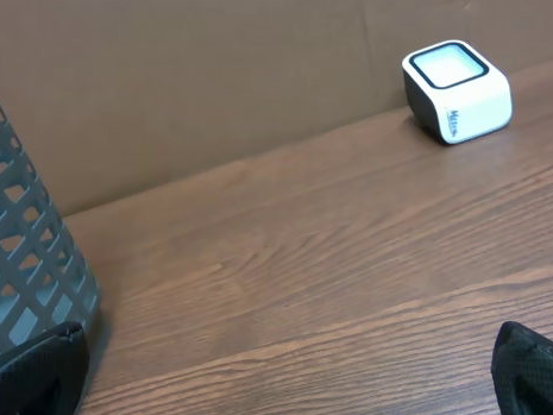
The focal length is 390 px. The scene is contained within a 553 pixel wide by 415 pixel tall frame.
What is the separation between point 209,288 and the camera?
385mm

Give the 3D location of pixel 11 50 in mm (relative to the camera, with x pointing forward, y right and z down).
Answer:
(549, -376, -222)

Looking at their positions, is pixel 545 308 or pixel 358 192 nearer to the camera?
pixel 545 308

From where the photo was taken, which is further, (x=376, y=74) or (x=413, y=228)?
(x=376, y=74)

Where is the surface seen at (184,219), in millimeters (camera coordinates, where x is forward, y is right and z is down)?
(520, -122, 16)

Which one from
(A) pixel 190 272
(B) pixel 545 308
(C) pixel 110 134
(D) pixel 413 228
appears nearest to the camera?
(B) pixel 545 308

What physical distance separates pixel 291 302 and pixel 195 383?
10.0 centimetres

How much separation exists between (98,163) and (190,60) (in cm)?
23.4

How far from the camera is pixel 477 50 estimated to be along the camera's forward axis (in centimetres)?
56.9

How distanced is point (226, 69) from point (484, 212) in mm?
403

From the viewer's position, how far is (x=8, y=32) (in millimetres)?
537

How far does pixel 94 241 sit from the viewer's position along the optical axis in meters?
0.550

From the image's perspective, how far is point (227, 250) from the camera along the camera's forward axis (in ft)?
1.413

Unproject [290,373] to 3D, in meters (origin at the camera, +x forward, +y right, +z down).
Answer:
(0.278, 0.010, 0.120)

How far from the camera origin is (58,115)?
0.599 meters

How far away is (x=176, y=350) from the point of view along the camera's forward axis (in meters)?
0.331

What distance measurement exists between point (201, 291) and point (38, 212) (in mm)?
160

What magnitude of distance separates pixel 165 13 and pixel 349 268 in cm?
42.9

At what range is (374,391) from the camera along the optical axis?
0.812ft

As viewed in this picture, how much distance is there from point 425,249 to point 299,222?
143 mm

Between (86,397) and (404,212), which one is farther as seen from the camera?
(404,212)

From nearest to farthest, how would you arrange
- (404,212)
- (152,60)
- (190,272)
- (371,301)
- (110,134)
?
(371,301)
(404,212)
(190,272)
(152,60)
(110,134)

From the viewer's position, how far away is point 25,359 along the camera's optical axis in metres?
0.075
